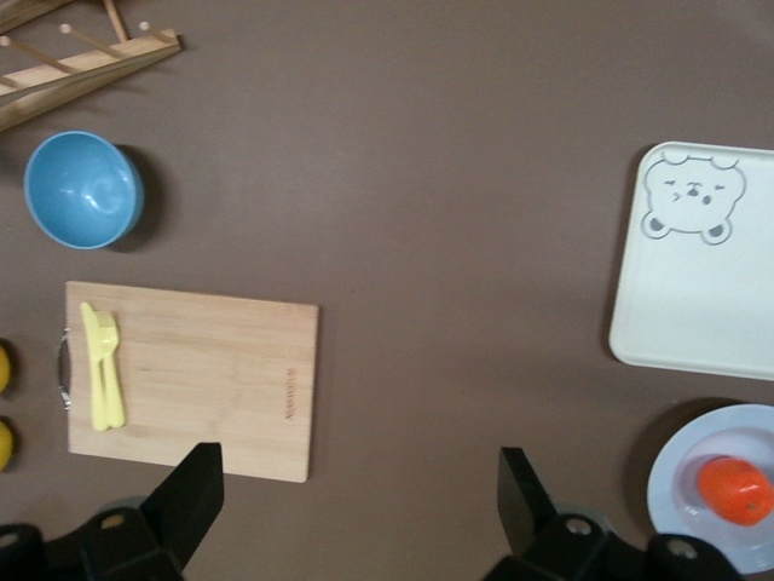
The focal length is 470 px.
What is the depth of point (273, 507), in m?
0.639
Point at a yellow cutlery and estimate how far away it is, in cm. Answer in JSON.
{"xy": [113, 393], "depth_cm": 61.2}
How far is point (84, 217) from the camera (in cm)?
58.2
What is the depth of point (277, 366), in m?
0.599
